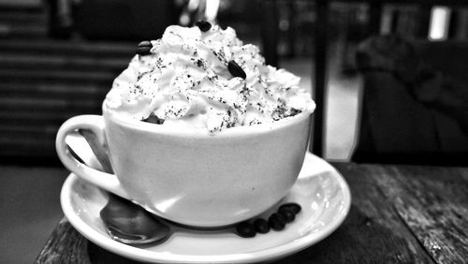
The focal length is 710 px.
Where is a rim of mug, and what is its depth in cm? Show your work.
Position in the image: (203, 131)
Edge pixels: (104, 116), (308, 118)
Apparent size = sqrt((308 - 104)**2 + (118 - 116)**2) = 204 px
Physical size ~ 9.9 cm
Depth = focal length * physical size / apparent size = 710 * 9.9 / 204 = 34.5 cm
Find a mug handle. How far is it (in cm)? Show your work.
Position in the image: (81, 167)
Edge pixels: (68, 119), (124, 198)
Apparent size = sqrt((124 - 68)**2 + (198 - 119)**2) = 97 px
Physical size ~ 5.2 cm
Depth = focal length * physical size / apparent size = 710 * 5.2 / 97 = 38.1 cm
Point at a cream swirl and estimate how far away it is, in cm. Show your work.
Position in the image: (206, 83)
Edge pixels: (116, 78), (309, 95)
Apparent size = sqrt((309 - 116)**2 + (95 - 78)**2) = 194 px
Physical size ~ 10.2 cm
Depth = focal length * physical size / apparent size = 710 * 10.2 / 194 = 37.3 cm
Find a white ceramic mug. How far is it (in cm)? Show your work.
Position in the image: (195, 167)
Edge pixels: (58, 155), (298, 172)
Apparent size = sqrt((298 - 58)**2 + (172 - 155)**2) = 241 px
Physical size ~ 11.9 cm
Depth = focal length * physical size / apparent size = 710 * 11.9 / 241 = 35.1 cm
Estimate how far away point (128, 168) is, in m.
0.358
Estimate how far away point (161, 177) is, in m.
0.347
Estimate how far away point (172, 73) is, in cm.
37.1
